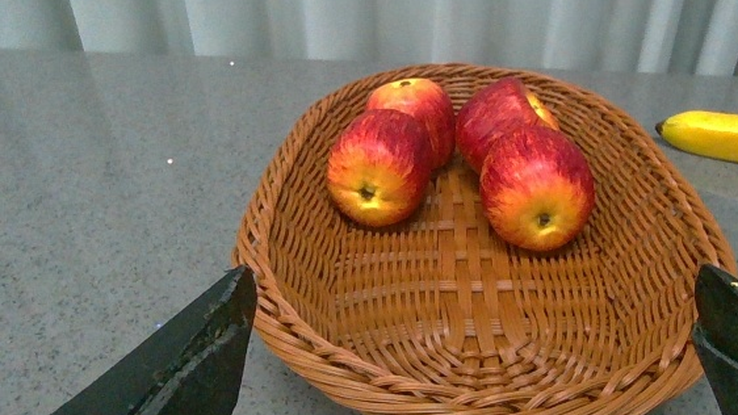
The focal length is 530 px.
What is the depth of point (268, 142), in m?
0.46
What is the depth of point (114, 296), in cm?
29.6
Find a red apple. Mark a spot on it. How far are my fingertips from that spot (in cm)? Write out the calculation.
Where the fingertips would meet: at (465, 274), depth ≈ 10.2 cm
Red apple: at (422, 97), depth ≈ 36.2 cm
Ahead = object depth - fingertip depth = 36.2 - 10.2 = 26.0 cm
Right of the fingertips ≈ -0.7 cm
Down from the fingertips ≈ -6.7 cm
Distance = √(ahead² + right² + down²) = √(26.0² + (-0.7)² + (-6.7)²) = 26.9 cm
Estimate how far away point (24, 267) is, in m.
0.32
